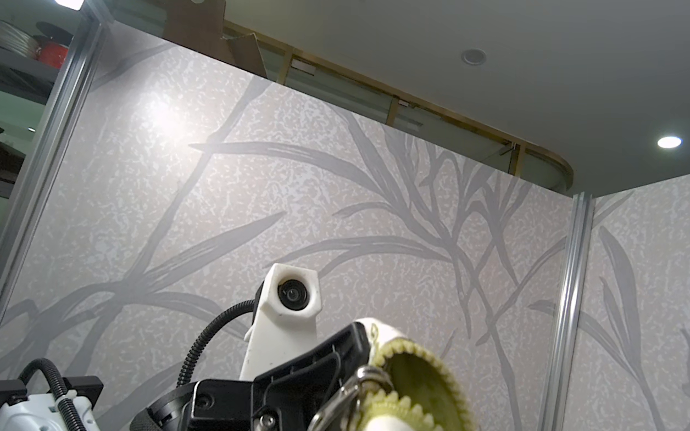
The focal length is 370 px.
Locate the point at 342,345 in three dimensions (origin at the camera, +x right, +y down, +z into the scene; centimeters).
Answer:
(-0.1, 4.7, 13.9)

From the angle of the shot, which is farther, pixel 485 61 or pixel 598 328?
pixel 485 61

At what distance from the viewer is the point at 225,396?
0.559 ft

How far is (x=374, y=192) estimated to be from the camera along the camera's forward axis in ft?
2.463

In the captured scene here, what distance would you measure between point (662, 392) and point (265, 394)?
708 mm

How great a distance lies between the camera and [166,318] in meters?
0.649

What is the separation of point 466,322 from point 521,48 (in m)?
1.834

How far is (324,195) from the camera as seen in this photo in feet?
2.400

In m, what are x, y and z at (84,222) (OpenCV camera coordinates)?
(-0.438, 0.013, 0.649)

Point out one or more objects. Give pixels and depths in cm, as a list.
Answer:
- zipper [442, 388]: 10.7 cm

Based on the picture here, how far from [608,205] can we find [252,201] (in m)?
0.740

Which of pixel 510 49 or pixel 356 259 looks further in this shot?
pixel 510 49

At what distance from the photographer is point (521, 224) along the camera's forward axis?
2.644 ft

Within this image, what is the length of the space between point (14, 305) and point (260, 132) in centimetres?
47.7

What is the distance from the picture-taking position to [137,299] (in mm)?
646

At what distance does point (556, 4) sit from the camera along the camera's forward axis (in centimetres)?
177.0

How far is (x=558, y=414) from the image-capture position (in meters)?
0.722

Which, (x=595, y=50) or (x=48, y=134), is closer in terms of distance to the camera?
(x=48, y=134)
